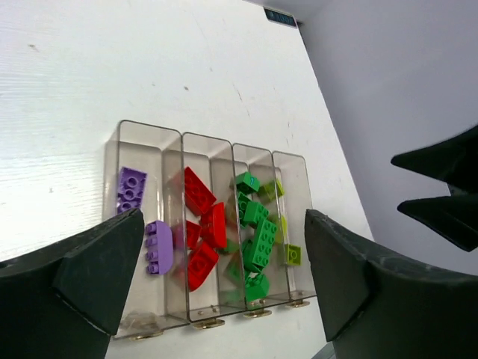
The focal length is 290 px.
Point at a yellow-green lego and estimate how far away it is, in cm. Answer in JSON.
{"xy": [293, 250], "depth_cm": 49.3}
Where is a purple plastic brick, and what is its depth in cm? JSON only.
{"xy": [131, 179], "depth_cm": 36.1}
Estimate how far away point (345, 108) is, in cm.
74.5
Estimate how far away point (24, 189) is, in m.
0.309
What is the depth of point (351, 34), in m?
0.702
